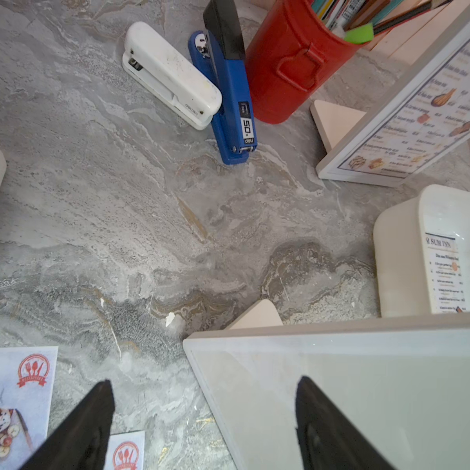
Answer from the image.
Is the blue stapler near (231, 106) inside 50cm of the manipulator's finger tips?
yes
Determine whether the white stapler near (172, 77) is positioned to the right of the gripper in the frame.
no
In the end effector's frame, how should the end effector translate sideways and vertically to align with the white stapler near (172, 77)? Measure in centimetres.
left by 2.9cm; up by 10.4cm
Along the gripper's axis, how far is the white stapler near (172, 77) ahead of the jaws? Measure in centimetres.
about 22.3cm
